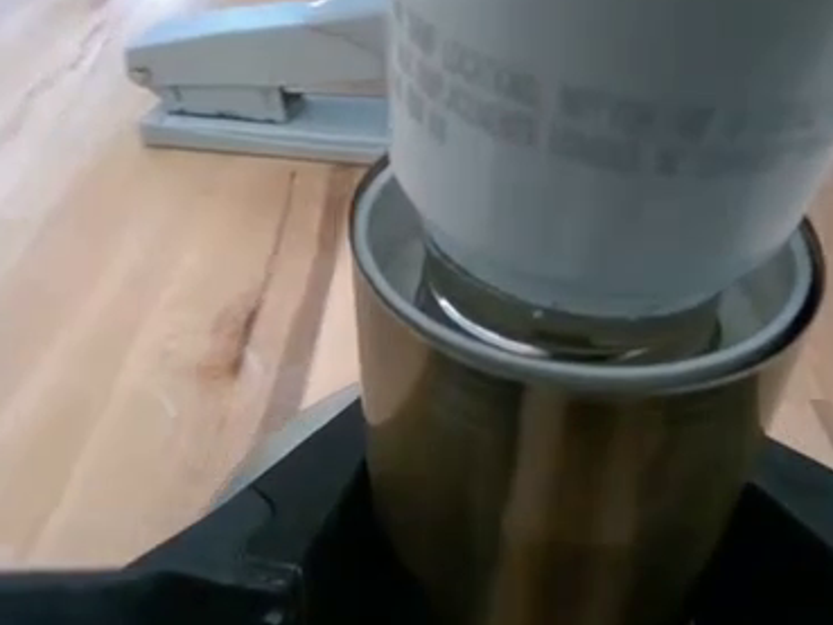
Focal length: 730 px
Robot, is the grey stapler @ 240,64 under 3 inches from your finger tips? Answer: no
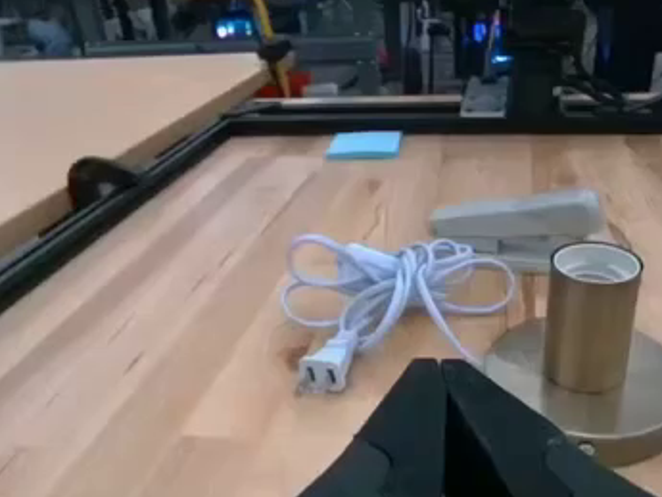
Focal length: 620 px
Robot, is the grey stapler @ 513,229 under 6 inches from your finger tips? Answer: no
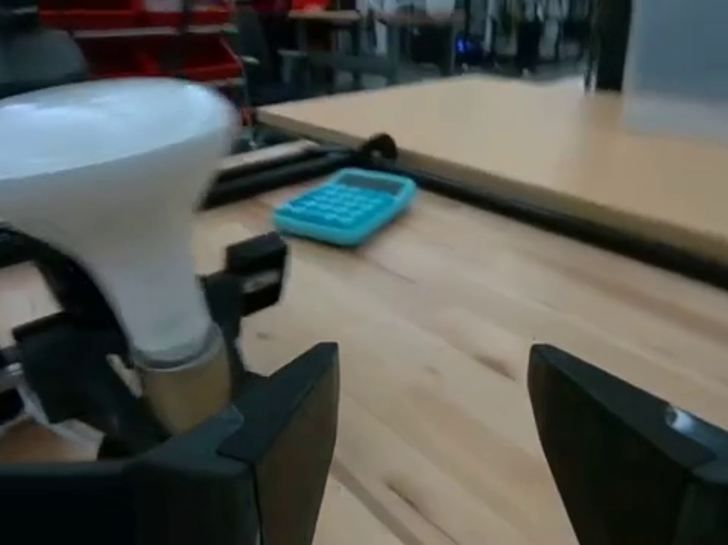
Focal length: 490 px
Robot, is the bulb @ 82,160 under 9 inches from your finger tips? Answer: yes
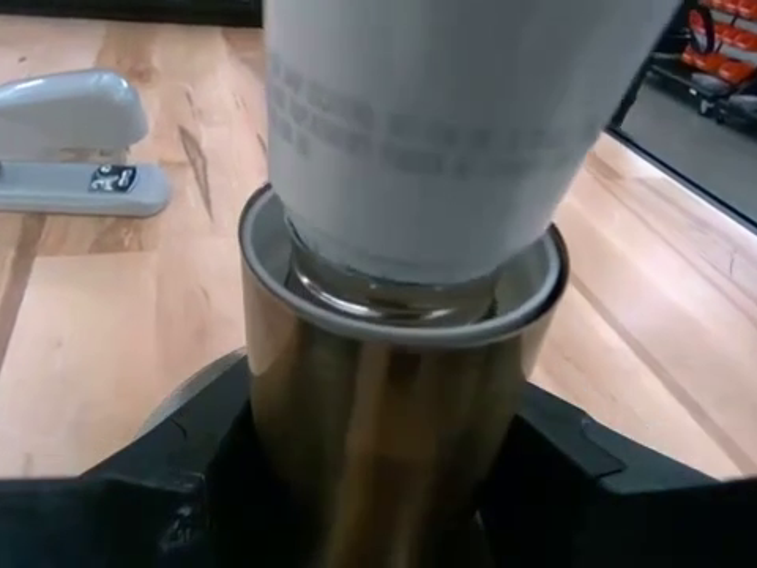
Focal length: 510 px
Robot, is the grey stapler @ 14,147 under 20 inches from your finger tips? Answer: yes
